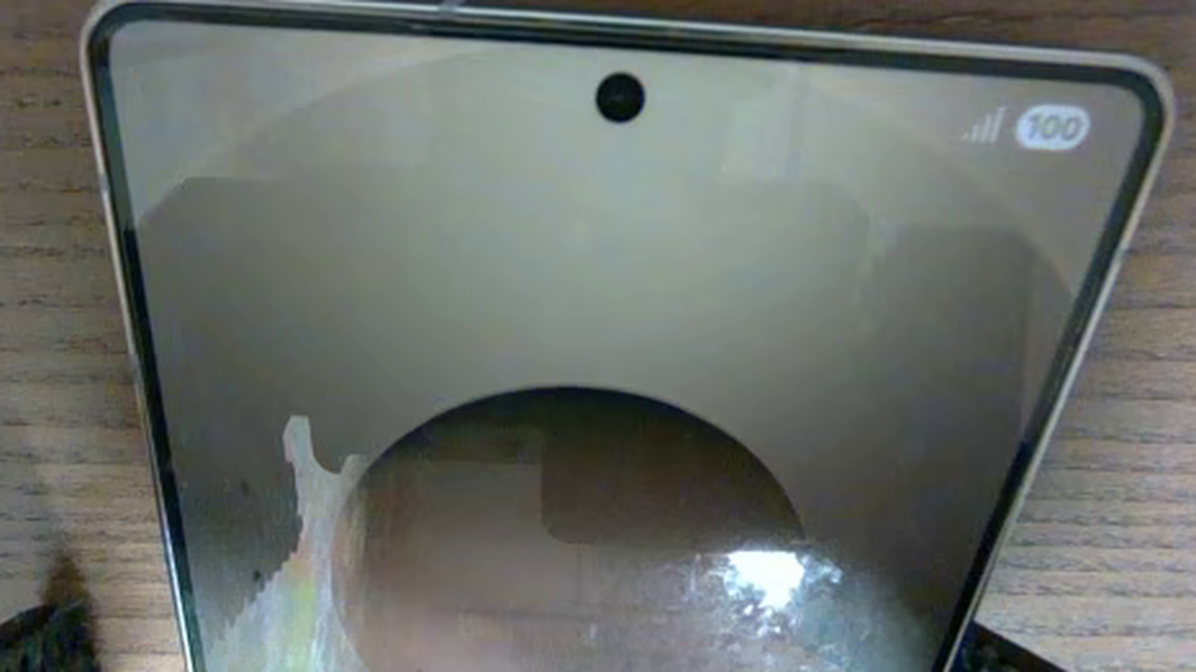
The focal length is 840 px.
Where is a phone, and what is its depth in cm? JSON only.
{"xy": [614, 291], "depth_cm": 6.7}
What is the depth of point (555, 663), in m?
0.087
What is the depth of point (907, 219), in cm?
6.4
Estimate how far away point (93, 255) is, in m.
0.075
